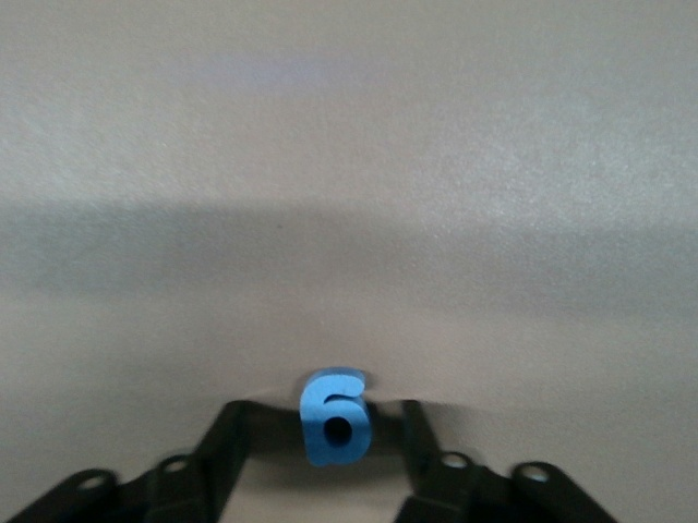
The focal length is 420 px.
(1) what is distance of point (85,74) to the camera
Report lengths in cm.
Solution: 14.1 centimetres from the camera.
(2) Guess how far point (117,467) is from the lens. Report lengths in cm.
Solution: Roughly 15.7 centimetres from the viewpoint.
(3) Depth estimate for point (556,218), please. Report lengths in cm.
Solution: It's about 14.3 centimetres away.
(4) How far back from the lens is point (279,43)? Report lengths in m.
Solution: Approximately 0.139 metres.
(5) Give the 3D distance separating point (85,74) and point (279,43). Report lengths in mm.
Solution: Estimated: 67 millimetres.
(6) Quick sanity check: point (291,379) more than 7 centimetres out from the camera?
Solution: Yes.
